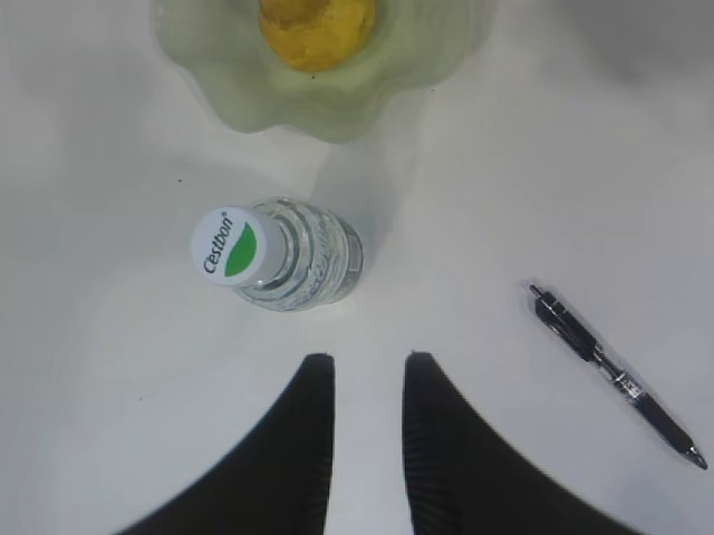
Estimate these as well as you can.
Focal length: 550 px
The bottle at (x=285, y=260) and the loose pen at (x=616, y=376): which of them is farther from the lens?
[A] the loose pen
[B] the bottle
A

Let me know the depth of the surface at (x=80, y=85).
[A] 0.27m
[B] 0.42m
B

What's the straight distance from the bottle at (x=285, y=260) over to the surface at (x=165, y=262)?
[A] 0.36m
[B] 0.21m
B

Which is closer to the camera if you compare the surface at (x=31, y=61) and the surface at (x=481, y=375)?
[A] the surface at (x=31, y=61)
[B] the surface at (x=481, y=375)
B

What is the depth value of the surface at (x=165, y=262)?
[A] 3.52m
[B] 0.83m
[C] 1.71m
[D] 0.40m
D

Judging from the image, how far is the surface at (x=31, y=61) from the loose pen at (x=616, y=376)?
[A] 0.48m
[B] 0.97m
A

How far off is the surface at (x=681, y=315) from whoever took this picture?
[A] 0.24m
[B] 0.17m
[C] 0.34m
C

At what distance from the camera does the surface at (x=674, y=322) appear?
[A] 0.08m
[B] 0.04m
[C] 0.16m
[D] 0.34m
D

